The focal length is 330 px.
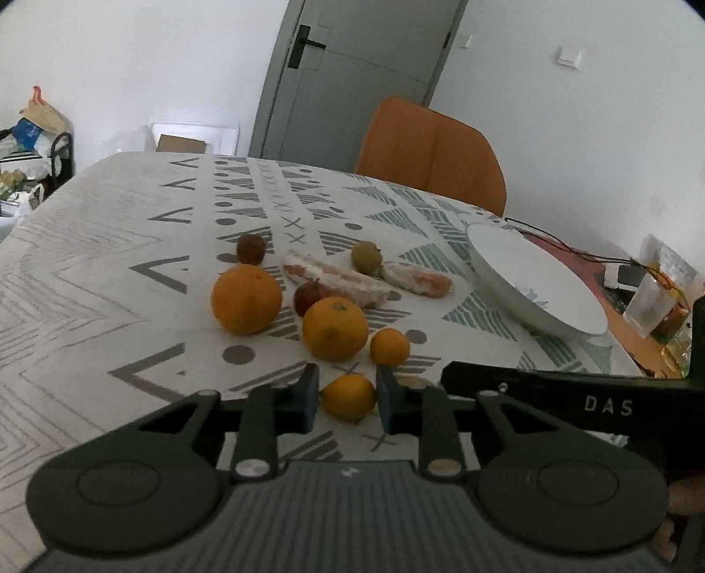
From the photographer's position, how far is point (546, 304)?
0.341 metres

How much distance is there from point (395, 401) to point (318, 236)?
0.713 ft

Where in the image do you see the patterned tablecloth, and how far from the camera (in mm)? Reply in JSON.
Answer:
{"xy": [110, 273], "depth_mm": 178}

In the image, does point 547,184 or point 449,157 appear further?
point 547,184

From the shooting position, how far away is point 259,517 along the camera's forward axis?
1.75 inches

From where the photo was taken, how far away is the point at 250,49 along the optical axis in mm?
1147

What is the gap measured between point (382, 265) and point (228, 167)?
0.260 meters

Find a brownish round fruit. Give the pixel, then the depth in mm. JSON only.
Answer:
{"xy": [251, 249], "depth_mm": 230}

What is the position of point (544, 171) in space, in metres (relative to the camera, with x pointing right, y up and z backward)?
(0.683, 0.433, -0.947)

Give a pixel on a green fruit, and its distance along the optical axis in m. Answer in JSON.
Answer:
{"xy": [366, 256], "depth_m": 0.271}

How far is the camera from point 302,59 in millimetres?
1246

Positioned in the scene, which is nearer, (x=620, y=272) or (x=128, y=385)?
(x=128, y=385)

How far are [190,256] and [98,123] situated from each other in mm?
1627

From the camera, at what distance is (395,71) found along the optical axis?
139.7cm

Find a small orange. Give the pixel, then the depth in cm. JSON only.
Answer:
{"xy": [349, 395], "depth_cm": 15.4}

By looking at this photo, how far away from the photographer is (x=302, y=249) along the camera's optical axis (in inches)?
10.95

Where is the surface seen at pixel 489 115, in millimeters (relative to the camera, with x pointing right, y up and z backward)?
(601, 774, -1171)

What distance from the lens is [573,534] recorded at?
0.034 metres

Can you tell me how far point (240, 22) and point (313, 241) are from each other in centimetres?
148.1

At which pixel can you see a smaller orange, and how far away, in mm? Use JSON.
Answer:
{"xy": [390, 347], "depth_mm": 191}

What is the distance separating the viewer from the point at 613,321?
0.421 meters

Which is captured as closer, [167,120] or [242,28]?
[242,28]

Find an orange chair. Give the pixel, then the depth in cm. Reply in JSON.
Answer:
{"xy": [431, 150], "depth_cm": 78.8}
